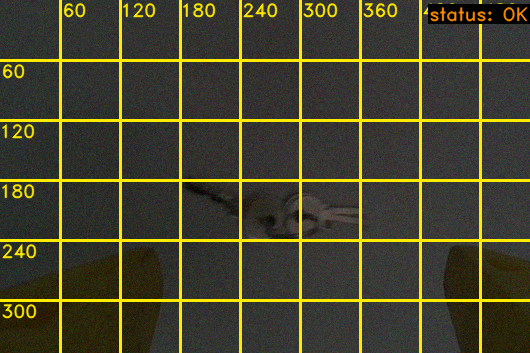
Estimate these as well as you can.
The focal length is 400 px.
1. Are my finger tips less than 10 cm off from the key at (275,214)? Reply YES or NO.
YES
